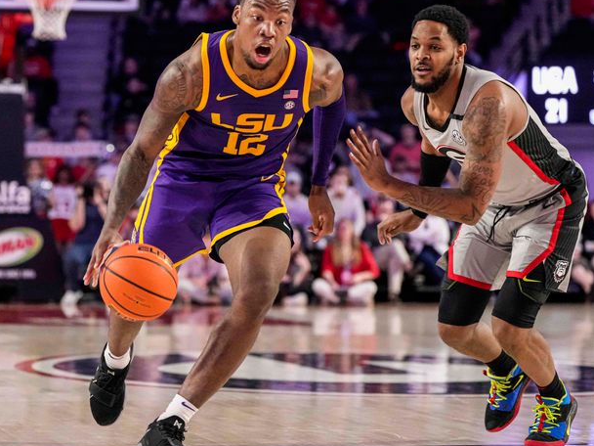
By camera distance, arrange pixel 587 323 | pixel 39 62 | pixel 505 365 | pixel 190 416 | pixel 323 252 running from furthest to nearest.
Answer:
pixel 39 62
pixel 323 252
pixel 587 323
pixel 505 365
pixel 190 416

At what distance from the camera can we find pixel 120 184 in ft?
28.7

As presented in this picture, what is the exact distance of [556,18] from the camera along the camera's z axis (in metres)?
37.1

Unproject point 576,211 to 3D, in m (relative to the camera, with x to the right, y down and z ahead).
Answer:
(1.28, -0.05, 9.79)

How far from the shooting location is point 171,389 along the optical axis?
39.6 feet

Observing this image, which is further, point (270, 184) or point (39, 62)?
point (39, 62)

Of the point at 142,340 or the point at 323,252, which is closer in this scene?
the point at 142,340

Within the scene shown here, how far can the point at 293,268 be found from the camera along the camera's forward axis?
25789mm

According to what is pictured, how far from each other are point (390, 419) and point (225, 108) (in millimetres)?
2174

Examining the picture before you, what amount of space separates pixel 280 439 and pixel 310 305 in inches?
631

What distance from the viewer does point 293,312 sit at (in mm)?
23235

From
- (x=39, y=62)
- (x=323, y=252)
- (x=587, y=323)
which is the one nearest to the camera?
(x=587, y=323)

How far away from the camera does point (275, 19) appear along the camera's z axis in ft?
29.0

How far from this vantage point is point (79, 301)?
968 inches

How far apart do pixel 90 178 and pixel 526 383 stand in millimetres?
17110

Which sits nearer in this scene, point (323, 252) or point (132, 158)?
point (132, 158)

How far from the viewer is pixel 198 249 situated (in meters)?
9.32

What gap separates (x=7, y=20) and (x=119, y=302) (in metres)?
15.4

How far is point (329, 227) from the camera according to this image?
32.1ft

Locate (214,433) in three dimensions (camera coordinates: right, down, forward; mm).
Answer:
(-373, 950, 9662)

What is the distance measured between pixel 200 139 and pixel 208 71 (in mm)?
434

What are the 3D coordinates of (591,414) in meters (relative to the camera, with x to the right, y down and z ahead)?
(1.49, 0.97, 10.84)

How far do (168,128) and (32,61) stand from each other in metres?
25.8
